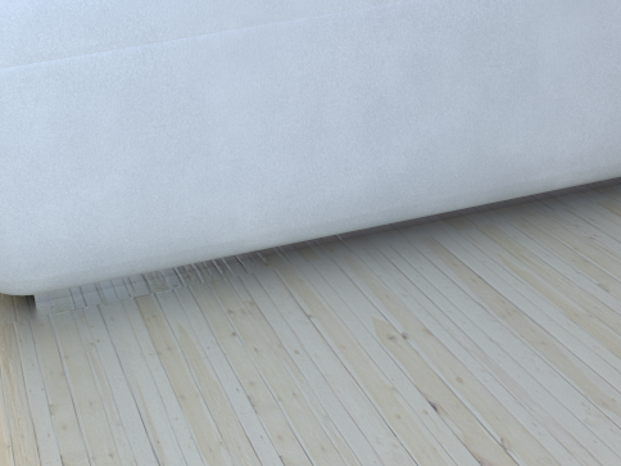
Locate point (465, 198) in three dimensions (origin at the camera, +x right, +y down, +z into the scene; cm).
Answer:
(28, -6, 211)

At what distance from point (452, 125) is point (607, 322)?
1.44 ft

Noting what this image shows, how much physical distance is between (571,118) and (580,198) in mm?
224

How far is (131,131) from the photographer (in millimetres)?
1835

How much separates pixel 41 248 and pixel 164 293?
0.25 meters

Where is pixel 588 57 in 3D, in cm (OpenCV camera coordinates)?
(49, -31, 206)

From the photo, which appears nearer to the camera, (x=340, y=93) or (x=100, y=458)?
(x=100, y=458)

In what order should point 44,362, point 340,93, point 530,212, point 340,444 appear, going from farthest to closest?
1. point 530,212
2. point 340,93
3. point 44,362
4. point 340,444

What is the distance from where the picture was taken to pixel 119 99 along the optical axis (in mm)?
1811

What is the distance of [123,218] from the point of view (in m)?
1.88

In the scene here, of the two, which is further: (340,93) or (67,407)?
(340,93)

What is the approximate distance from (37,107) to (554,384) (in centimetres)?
88

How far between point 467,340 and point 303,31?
56 cm

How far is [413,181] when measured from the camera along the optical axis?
2.04m

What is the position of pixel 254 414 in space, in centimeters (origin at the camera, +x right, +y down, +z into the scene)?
(-8, 25, 163)

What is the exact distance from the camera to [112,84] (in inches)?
70.7

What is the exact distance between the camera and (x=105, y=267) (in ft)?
6.32

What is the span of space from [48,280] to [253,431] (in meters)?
0.52

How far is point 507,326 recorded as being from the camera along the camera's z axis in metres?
1.81

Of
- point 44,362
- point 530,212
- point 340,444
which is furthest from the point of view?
point 530,212

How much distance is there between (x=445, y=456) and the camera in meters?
1.51

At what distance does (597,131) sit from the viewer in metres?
2.12

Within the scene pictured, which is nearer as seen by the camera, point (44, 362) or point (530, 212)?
point (44, 362)
